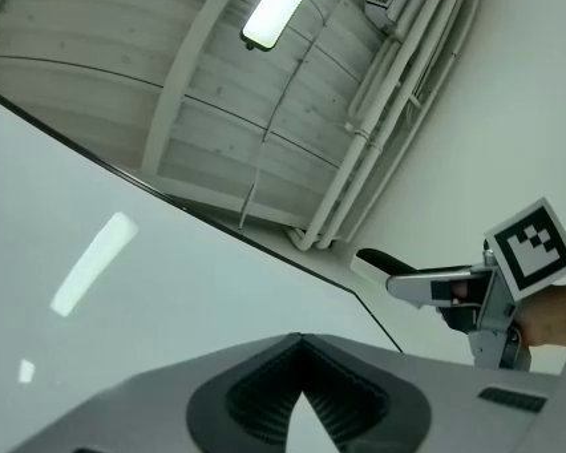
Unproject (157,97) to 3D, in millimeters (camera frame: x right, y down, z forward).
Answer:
(-795, -815, 1053)

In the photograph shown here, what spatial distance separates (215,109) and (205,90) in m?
0.140

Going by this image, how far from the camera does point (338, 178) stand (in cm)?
136.5

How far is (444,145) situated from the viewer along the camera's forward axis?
47.27 inches

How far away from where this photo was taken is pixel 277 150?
4.971ft

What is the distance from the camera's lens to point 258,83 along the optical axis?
3.998ft

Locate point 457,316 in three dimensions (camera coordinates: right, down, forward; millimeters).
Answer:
(189, 96, 159)

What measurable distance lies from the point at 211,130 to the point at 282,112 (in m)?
0.518

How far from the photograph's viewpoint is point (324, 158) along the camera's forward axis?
5.528ft

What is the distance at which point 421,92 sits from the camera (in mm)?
1301

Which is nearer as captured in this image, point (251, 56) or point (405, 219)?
point (251, 56)

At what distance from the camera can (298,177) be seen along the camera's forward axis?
169.4 centimetres

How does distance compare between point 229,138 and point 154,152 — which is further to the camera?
point 229,138

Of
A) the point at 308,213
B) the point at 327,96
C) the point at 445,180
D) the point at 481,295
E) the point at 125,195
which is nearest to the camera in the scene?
the point at 481,295

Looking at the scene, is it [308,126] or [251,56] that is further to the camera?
[308,126]

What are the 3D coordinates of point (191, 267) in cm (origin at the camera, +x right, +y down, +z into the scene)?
(-9.8, 4.3, 20.4)

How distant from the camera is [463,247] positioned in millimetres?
979

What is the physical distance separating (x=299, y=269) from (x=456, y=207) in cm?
129.7

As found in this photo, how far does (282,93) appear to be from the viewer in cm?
130.3

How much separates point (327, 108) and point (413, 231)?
116.8 cm

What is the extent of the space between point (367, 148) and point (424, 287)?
147.7 cm

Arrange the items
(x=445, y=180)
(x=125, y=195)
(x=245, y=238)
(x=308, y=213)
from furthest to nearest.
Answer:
(x=308, y=213) > (x=445, y=180) > (x=245, y=238) > (x=125, y=195)

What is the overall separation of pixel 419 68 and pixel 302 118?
991 millimetres
